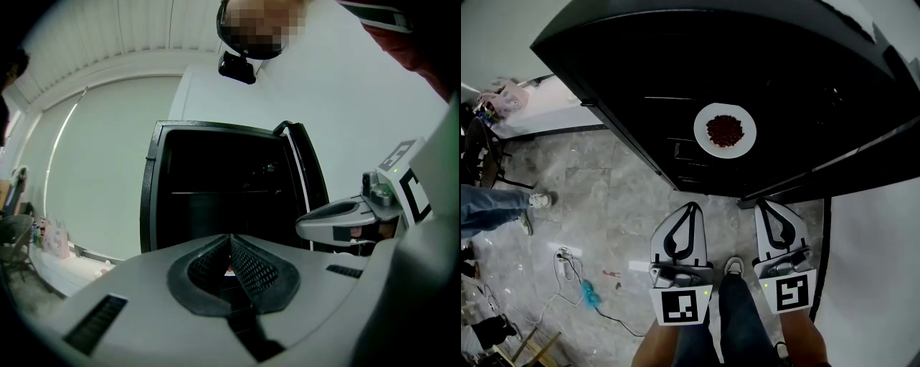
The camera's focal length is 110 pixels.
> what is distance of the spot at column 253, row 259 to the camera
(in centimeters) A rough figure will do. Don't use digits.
seven centimetres
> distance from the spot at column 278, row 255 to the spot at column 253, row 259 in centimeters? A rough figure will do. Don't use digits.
two centimetres
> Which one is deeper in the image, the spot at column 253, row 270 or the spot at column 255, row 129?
the spot at column 255, row 129
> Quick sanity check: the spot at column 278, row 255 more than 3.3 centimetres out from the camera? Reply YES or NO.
YES
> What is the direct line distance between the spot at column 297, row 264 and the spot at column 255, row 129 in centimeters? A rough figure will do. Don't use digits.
twenty-seven centimetres
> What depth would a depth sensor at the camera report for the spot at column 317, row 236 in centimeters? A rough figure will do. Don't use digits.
twelve centimetres
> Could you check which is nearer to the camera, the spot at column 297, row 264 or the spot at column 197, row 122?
the spot at column 297, row 264
